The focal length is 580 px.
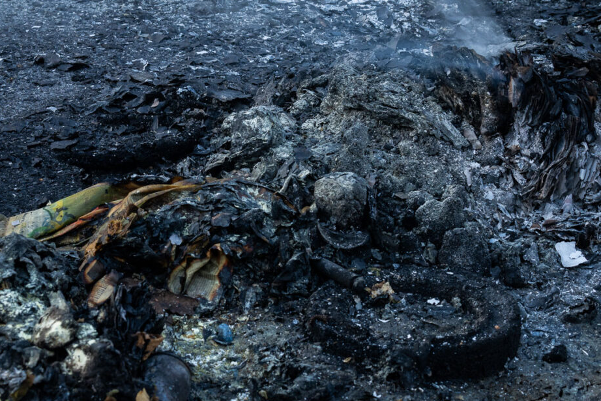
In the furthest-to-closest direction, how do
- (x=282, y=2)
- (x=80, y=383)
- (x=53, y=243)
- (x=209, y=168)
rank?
(x=282, y=2) → (x=209, y=168) → (x=53, y=243) → (x=80, y=383)

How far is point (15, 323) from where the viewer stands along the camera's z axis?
9.83 feet

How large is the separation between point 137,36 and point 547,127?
17.8ft

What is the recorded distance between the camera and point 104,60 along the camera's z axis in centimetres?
723

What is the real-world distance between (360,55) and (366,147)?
1.70m

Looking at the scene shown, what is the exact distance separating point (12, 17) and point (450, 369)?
7.64 meters

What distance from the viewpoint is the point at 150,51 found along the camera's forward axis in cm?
745

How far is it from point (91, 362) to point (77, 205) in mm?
2014

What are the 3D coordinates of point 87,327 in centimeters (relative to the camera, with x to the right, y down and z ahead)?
(-107, 64, 288)

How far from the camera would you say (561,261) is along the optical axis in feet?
14.4

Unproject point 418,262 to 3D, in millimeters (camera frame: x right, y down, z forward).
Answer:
(884, 463, 4325)

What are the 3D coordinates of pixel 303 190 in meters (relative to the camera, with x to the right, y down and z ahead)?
(0.02, -0.08, 4.63)

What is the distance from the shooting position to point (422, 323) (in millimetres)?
3816

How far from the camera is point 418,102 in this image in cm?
526

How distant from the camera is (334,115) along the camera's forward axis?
541 centimetres

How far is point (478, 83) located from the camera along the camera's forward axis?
514 centimetres

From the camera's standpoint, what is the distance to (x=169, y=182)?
4.66m

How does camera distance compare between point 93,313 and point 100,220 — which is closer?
point 93,313

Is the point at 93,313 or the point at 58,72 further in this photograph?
the point at 58,72

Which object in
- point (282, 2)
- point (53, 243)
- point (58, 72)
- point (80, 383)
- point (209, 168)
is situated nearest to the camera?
point (80, 383)

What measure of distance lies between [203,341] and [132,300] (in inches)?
21.2

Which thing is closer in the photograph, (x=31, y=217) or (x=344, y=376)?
(x=344, y=376)

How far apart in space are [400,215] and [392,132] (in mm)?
930
